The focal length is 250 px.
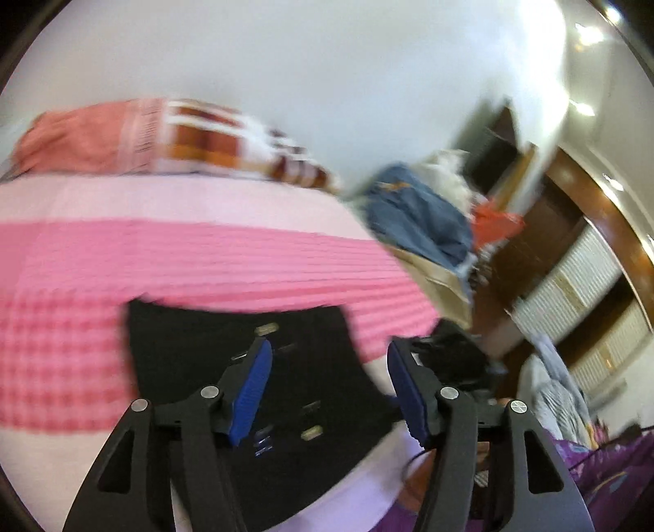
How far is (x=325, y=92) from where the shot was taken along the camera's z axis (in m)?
0.60

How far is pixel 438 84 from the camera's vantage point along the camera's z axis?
0.73 meters

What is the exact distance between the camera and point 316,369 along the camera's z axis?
0.30 metres

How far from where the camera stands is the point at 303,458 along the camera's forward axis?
21.5 centimetres

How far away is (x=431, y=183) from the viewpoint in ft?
3.38

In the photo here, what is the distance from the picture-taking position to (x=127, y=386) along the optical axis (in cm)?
17.6

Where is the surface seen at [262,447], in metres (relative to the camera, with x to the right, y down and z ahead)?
(-0.065, 0.173, 0.205)

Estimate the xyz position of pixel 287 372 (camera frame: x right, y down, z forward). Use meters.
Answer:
(-0.046, 0.114, 0.280)

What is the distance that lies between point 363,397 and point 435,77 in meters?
1.08

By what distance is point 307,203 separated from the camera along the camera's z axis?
662 mm

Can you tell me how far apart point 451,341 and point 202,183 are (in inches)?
21.27

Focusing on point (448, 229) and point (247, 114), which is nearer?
point (247, 114)

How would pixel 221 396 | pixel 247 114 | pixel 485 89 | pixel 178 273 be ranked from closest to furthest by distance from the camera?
pixel 221 396
pixel 178 273
pixel 247 114
pixel 485 89

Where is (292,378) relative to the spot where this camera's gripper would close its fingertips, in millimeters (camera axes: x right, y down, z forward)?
(-41, 85, 145)

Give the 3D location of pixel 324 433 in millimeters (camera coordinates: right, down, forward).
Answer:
(-3, 178, 244)

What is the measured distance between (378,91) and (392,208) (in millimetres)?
443

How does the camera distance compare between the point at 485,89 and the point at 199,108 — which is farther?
the point at 485,89

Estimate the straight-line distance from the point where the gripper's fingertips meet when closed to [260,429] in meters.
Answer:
0.17

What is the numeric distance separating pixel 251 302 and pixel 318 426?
19.1 centimetres

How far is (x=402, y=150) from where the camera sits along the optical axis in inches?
37.23

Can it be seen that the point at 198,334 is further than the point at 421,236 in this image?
No

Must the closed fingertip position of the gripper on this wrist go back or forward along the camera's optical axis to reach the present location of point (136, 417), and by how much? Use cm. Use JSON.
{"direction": "back", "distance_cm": 7.6}

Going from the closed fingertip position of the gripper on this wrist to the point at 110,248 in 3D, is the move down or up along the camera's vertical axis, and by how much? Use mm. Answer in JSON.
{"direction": "up", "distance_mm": 73}

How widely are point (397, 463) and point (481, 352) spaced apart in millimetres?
195

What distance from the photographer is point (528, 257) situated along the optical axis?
2.60 m

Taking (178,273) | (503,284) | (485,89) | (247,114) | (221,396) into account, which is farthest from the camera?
(503,284)

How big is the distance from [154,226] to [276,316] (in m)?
0.25
